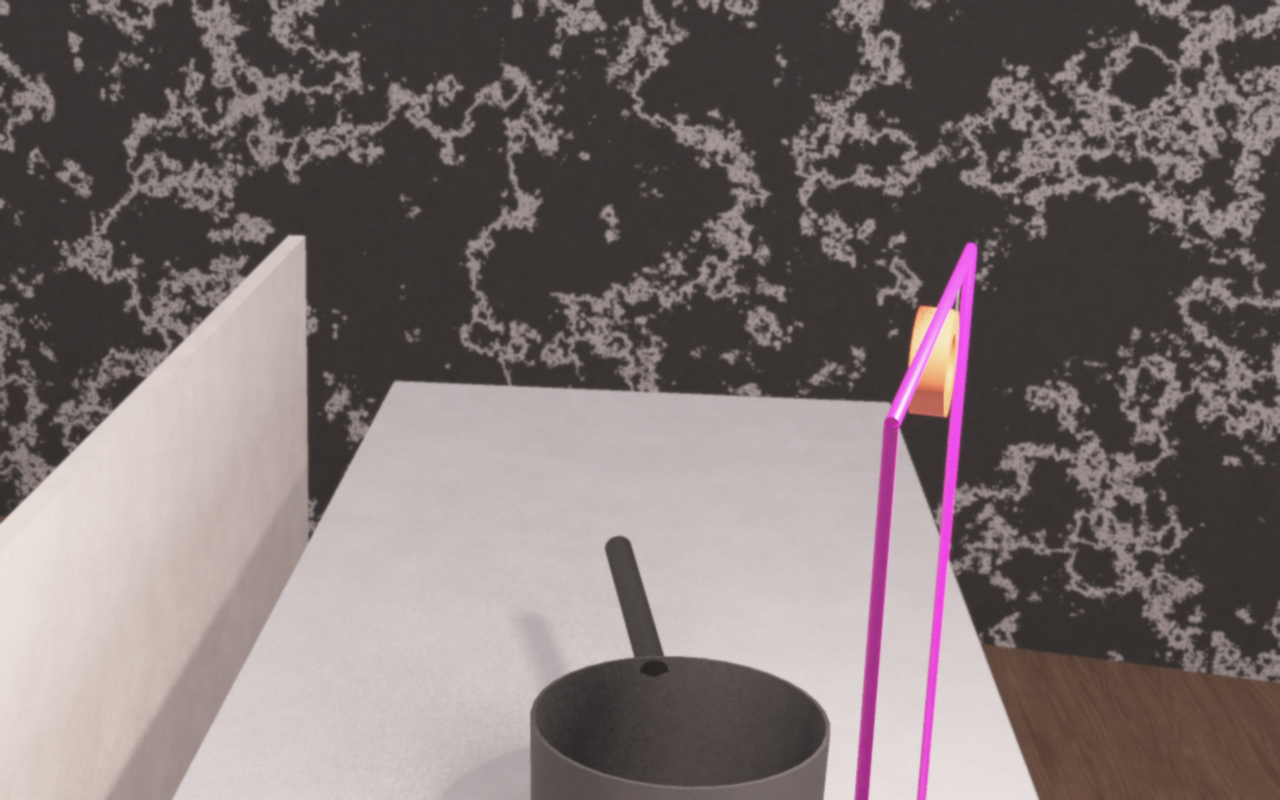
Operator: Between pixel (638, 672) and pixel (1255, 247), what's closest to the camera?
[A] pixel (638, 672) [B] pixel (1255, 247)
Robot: [A] pixel (638, 672)
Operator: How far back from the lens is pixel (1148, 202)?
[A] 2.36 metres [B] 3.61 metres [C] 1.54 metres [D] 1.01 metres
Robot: [B] 3.61 metres
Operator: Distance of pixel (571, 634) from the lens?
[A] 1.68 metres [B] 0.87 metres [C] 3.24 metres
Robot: [A] 1.68 metres
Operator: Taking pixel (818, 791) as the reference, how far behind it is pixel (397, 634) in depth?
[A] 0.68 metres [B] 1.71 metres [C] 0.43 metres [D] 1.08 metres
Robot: [C] 0.43 metres
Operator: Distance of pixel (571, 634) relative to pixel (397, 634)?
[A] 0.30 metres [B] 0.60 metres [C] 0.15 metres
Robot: [C] 0.15 metres
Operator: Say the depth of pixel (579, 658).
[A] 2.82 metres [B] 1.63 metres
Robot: [B] 1.63 metres
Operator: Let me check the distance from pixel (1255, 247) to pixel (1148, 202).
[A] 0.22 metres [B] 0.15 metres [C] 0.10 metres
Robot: [A] 0.22 metres
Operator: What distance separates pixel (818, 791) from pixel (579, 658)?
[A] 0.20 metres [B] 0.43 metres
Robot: [B] 0.43 metres
